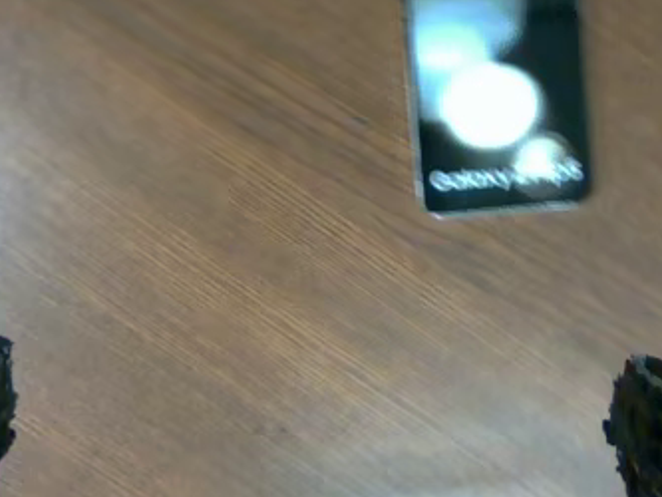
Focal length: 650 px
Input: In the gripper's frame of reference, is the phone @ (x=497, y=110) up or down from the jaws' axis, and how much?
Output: down by 1.0 in
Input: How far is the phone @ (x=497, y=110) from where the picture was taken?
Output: approximately 10.4 in
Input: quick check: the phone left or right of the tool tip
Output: right
